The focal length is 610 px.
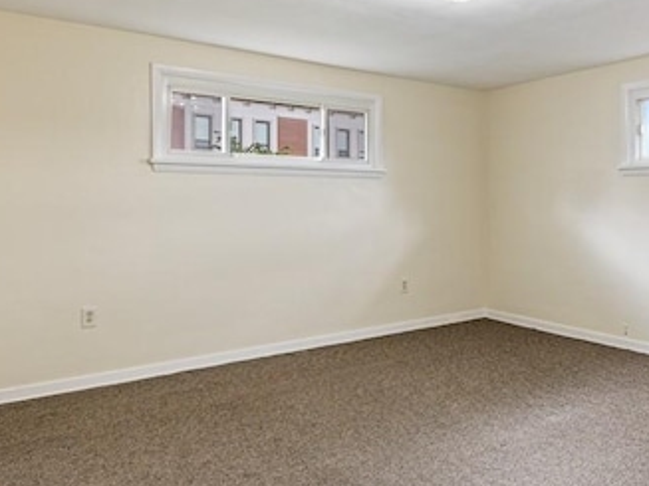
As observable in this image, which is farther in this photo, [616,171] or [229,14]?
[616,171]

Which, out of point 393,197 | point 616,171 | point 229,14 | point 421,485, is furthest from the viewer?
point 393,197

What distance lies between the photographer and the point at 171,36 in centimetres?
433

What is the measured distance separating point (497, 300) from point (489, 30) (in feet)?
9.66

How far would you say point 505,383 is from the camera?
387 centimetres

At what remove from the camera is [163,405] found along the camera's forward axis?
3.82 m

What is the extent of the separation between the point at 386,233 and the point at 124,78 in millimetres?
2382

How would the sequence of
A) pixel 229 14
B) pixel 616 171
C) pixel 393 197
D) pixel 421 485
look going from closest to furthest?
pixel 421 485, pixel 229 14, pixel 616 171, pixel 393 197

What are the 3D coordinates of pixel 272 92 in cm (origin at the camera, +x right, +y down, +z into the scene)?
(-38, -118, 480)

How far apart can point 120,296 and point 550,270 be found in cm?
346

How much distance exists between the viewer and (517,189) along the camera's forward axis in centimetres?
553

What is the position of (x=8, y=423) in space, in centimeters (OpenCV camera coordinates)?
(-163, 95, 366)

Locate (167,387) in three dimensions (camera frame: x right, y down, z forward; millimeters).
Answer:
(-955, 908, 4167)

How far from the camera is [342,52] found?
4547mm

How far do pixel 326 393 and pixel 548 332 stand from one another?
94.3 inches

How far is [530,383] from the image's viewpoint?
12.6 feet

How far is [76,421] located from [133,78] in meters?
2.17

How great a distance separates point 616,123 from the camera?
4517 millimetres

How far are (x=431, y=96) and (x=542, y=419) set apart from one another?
3.32 m

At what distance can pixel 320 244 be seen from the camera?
506cm

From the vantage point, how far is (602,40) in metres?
3.88

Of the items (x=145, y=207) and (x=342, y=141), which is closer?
(x=145, y=207)

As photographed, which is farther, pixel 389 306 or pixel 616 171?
pixel 389 306
